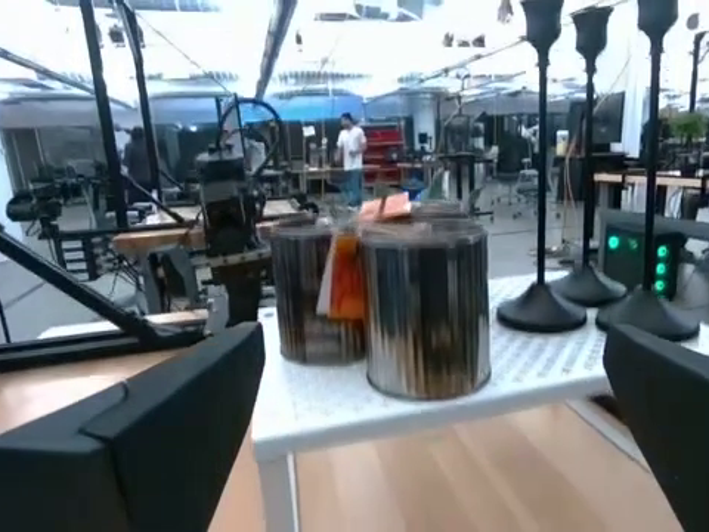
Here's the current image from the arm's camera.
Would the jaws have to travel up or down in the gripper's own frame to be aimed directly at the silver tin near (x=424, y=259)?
down

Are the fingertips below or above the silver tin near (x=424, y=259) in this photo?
below

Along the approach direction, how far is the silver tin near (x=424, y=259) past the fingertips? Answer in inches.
5.5 in

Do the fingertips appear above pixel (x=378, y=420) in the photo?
yes

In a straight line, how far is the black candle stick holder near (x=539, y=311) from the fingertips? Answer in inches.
10.6 in

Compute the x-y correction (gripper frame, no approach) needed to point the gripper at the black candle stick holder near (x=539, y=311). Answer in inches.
right by 3.8 in, down by 4.1 in

